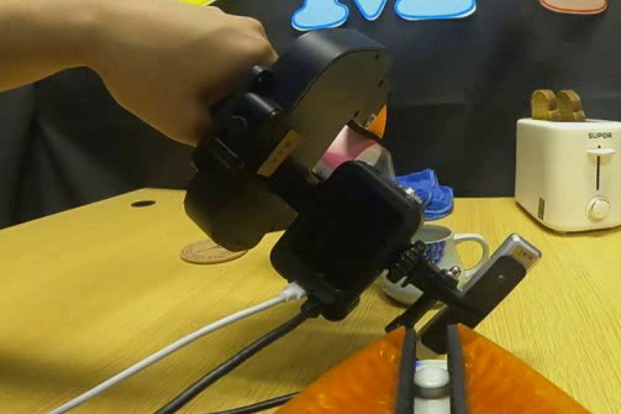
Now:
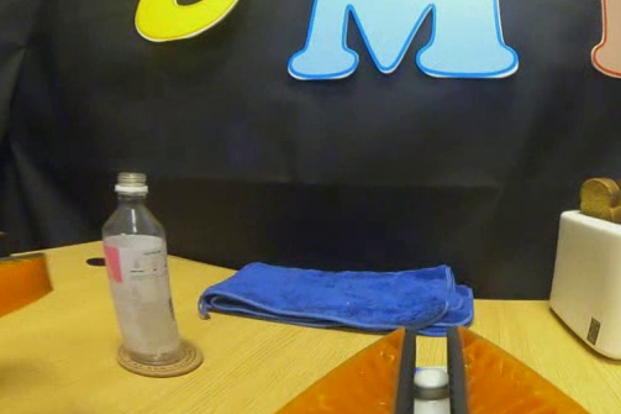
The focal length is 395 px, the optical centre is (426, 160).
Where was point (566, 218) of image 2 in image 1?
[519, 124]
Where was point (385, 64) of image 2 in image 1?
[370, 13]
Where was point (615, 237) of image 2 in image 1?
[547, 130]
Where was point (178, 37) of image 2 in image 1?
[193, 7]
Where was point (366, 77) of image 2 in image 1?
[355, 24]
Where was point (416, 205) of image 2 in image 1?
[403, 123]
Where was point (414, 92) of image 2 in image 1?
[394, 33]
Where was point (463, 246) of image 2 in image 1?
[442, 153]
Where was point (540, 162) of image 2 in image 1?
[499, 84]
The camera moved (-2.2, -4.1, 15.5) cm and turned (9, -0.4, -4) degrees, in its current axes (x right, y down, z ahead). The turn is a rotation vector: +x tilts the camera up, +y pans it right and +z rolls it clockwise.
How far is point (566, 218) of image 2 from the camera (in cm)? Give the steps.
In image 1: (519, 124)
Lens distortion: too large to triangulate
Depth ~ 49.7 cm
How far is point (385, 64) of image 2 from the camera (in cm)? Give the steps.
In image 1: (370, 13)
Lens distortion: too large to triangulate
Depth ~ 57.9 cm
